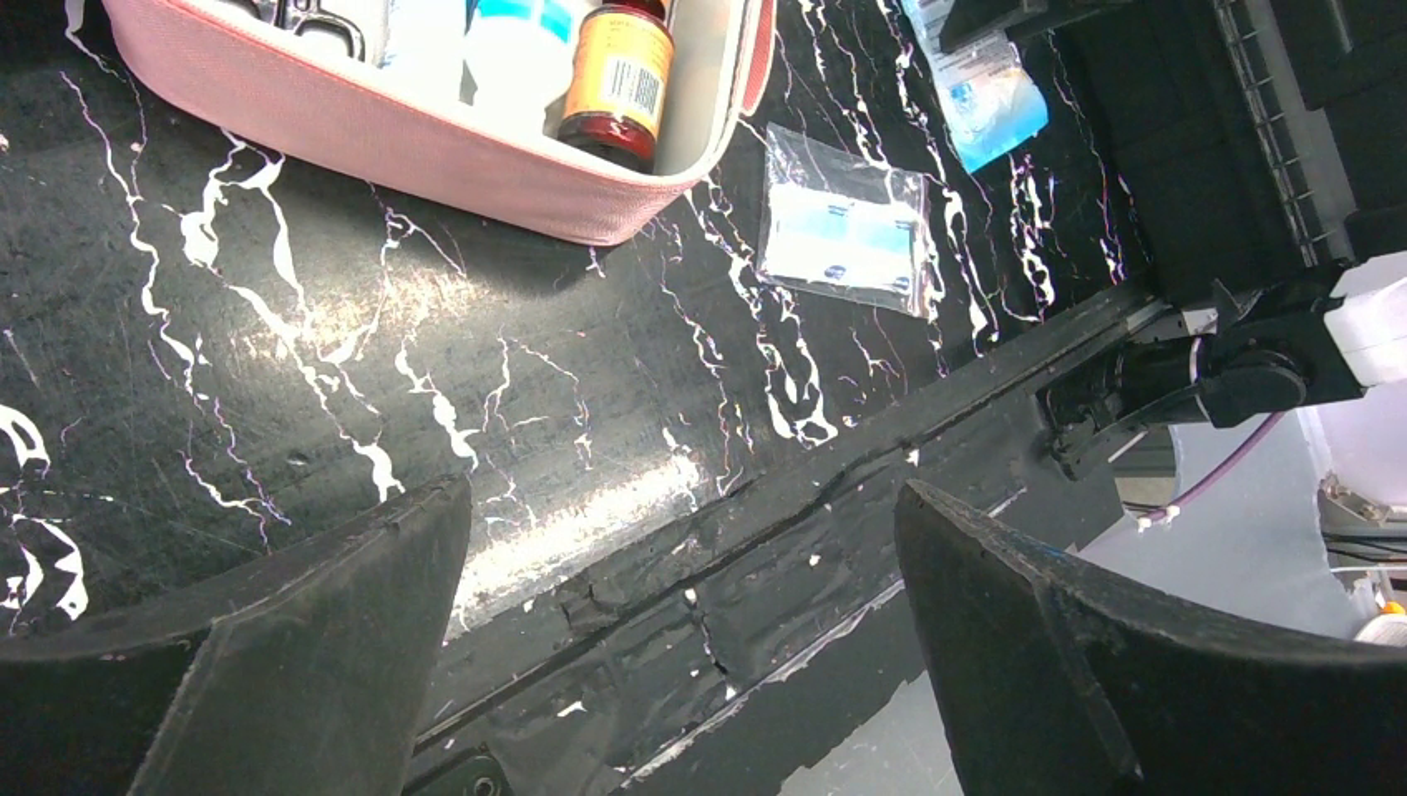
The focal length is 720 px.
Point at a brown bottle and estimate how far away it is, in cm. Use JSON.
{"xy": [619, 85], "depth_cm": 30.5}
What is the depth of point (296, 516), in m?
0.276
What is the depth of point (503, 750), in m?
0.308
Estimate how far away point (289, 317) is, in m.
0.282
